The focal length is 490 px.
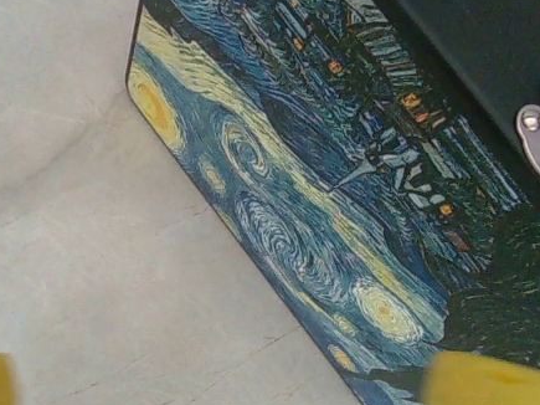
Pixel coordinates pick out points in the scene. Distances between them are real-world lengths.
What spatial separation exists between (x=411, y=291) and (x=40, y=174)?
186 mm

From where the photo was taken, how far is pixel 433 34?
109mm

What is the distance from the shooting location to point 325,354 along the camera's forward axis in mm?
269

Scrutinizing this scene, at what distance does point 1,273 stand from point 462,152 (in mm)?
211

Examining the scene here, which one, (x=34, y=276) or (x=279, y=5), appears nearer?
(x=279, y=5)

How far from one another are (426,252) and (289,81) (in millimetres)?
66

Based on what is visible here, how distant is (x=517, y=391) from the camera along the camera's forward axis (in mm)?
77

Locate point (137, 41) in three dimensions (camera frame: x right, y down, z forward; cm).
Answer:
(-6.0, -7.3, 21.5)

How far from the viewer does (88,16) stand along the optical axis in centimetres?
26.8

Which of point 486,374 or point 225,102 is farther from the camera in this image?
point 225,102

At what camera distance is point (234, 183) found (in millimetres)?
225

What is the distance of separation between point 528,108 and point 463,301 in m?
0.065

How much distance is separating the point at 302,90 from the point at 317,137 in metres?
0.017

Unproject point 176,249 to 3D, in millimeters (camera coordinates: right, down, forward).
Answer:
(-50, 25, 258)

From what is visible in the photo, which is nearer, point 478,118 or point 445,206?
point 478,118

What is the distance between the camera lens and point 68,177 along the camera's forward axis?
24.6 centimetres

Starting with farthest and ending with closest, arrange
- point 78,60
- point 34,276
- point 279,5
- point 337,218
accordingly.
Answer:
point 78,60, point 34,276, point 337,218, point 279,5

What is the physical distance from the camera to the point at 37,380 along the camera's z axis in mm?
222

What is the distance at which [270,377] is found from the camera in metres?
0.261

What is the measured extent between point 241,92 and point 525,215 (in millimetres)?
99

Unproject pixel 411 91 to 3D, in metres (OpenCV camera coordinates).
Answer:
(0.034, -0.027, 0.120)

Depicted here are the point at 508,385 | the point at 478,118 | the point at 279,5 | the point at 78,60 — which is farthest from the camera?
the point at 78,60

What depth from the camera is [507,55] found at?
115mm
